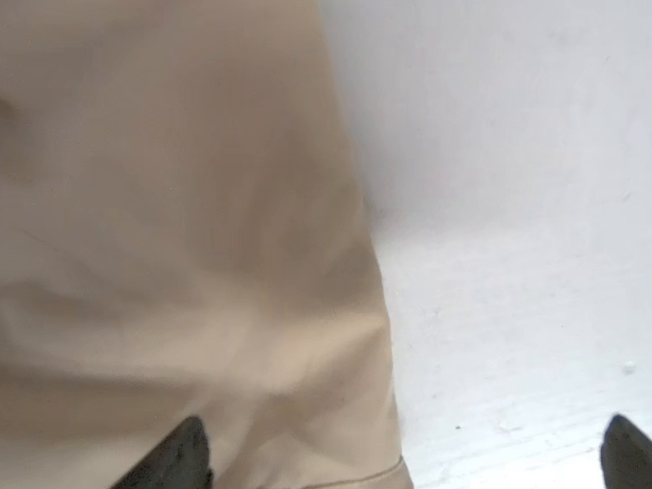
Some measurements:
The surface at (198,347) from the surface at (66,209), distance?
59 millimetres.

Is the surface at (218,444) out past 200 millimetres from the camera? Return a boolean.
False

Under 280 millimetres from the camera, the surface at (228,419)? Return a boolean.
True

